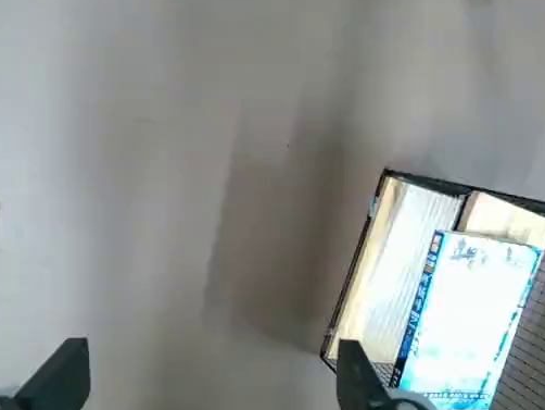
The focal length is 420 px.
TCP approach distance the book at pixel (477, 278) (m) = 0.335
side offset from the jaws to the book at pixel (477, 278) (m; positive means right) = 0.284
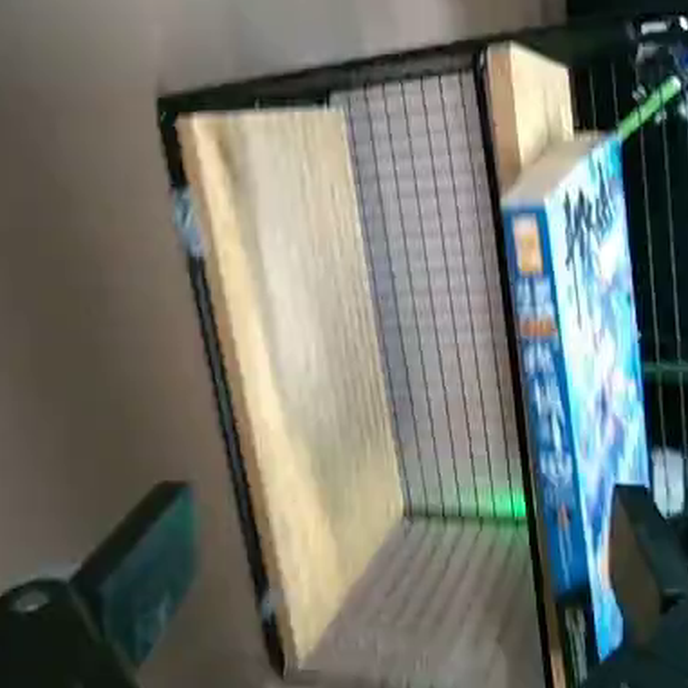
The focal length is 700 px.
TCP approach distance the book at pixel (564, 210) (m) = 0.104
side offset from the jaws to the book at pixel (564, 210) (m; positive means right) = 0.049
